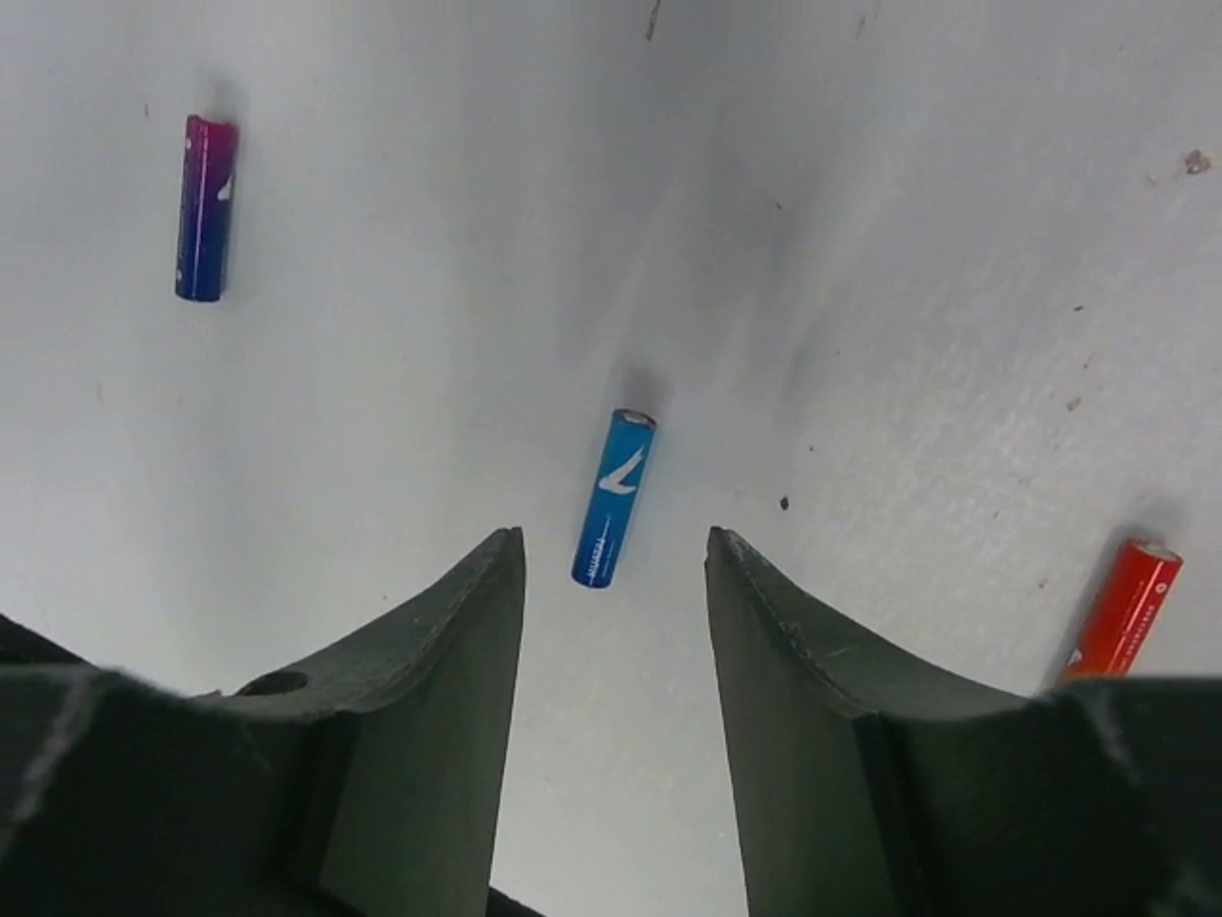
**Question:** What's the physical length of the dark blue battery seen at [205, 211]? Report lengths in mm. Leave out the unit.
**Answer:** 42

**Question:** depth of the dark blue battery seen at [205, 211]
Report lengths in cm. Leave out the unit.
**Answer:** 17.8

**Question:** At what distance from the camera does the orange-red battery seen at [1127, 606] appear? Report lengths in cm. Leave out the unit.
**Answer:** 15.2

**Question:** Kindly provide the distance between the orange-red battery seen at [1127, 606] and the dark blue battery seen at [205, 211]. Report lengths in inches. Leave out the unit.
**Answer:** 8.9

